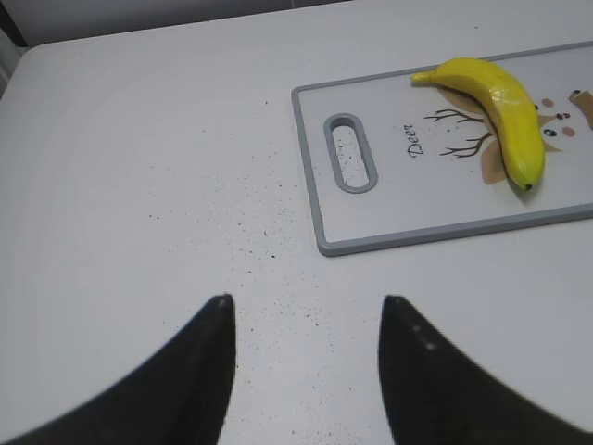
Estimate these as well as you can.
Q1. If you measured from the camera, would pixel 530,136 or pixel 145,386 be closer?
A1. Pixel 145,386.

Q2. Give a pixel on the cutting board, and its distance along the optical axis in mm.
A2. 371,227, 409 mm

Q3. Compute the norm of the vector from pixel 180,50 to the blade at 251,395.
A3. Not found.

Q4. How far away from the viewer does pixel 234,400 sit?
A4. 331 mm.

